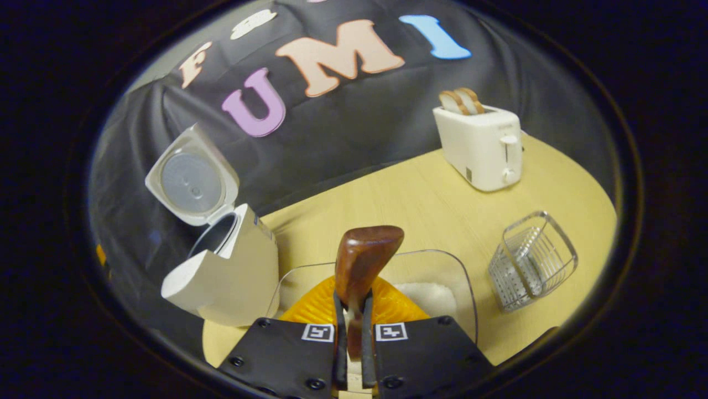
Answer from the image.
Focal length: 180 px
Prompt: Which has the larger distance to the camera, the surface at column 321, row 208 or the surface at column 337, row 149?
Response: surface at column 337, row 149

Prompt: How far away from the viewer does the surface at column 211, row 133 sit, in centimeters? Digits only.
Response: 54

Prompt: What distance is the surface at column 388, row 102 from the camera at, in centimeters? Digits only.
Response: 51

